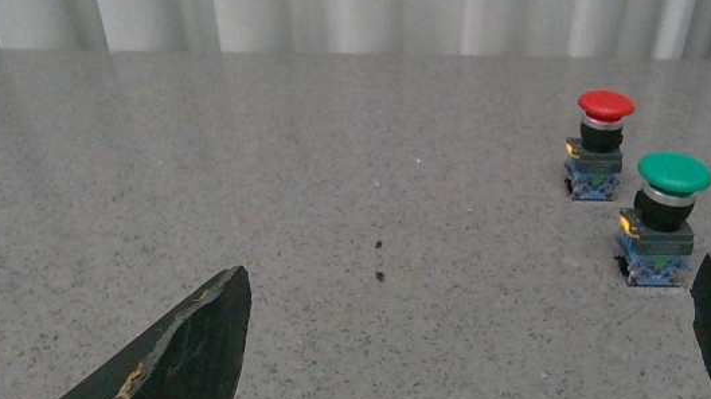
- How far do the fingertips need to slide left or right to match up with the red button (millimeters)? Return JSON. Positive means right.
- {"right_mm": 123}
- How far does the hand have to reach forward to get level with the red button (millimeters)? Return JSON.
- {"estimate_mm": 262}
